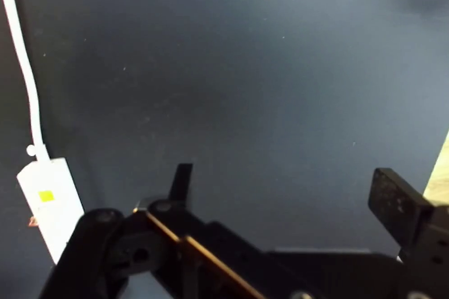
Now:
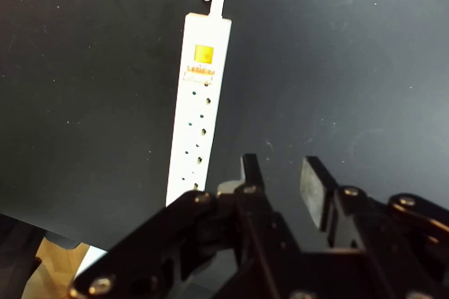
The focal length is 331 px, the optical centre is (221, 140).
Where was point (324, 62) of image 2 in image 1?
[152, 164]
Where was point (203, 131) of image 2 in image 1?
hidden
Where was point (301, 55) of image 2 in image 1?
[132, 165]
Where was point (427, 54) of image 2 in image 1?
[228, 135]
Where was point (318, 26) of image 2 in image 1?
[134, 142]
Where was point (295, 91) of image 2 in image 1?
[142, 190]
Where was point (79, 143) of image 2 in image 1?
out of view
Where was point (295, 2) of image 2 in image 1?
[107, 130]
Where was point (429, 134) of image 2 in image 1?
[265, 189]
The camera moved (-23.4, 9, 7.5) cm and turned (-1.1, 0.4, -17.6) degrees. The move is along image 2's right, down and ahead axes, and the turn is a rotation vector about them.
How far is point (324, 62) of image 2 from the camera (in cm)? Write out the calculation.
Match in image 1: (152, 164)
Lens distortion: small
Without the rotation = (152, 164) rotated by (1.1, -0.4, 17.6) degrees = (147, 135)
Shift in x = 147 − 324 = -177 px
Pixels from centre = 147 − 221 = -74 px
Depth = (focal length × move right − pixels from centre × move ahead) ÷ shift = (331 × (-23.4) − (-74) × 7.5) ÷ (-177) = (-7745.4 − (-555)) ÷ (-177) = -7190.4 ÷ (-177) = 40.6 cm
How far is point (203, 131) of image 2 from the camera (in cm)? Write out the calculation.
Match in image 1: hidden, so can't triangulate
Depth by eye ≈ 43.5 cm
